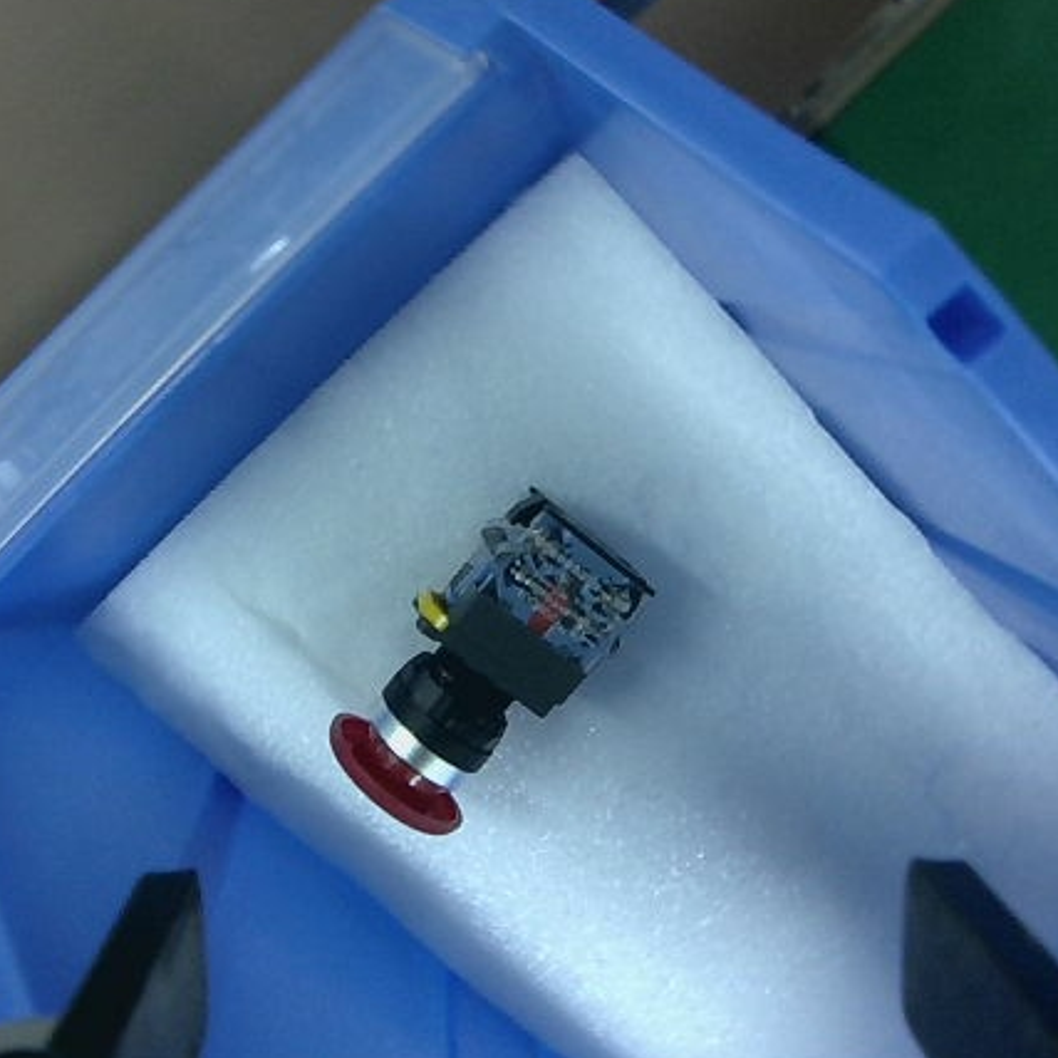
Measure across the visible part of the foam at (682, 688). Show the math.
Physical size ≈ 16.6 cm
Endpoints: (419, 934), (883, 501)
Apparent size = √((883 − 419)² + (934 − 501)²) = 635 px
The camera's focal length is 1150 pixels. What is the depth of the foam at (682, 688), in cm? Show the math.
Distance = focal length × physical size ÷ apparent size = 1150 × 16.6 ÷ 635 = 30.1 cm
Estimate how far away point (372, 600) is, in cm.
29.2
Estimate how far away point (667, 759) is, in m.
0.300
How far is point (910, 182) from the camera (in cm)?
23.6
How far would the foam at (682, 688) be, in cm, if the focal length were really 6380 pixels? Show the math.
Distance = focal length × physical size ÷ apparent size = 6380 × 16.6 ÷ 635 = 166.8 cm
